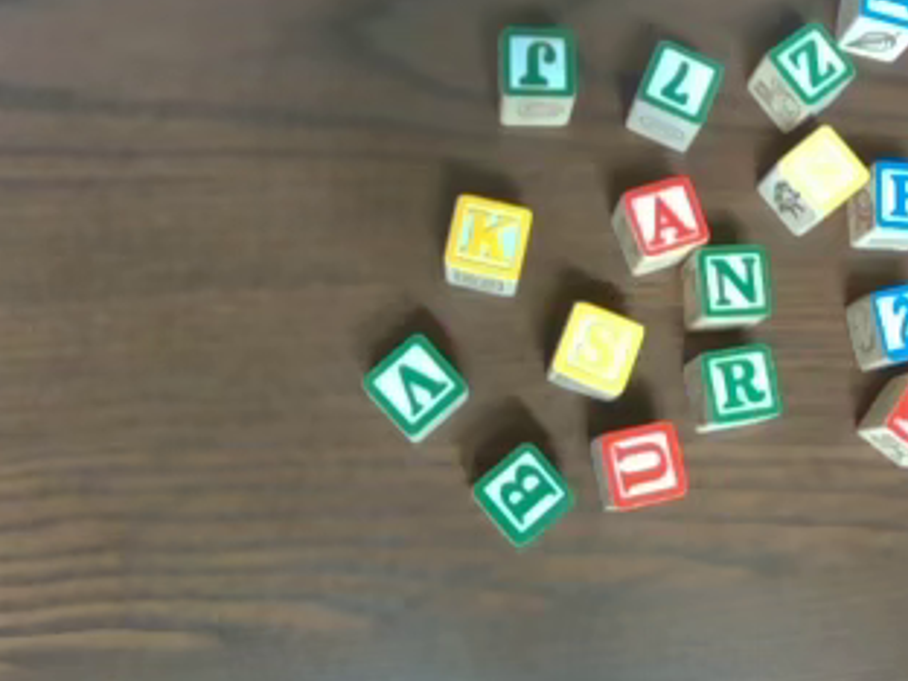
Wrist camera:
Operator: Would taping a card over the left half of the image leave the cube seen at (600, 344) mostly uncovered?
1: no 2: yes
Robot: 2
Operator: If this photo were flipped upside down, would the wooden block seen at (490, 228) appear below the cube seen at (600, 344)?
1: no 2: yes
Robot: 2
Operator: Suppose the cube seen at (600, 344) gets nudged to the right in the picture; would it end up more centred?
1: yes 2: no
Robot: 2
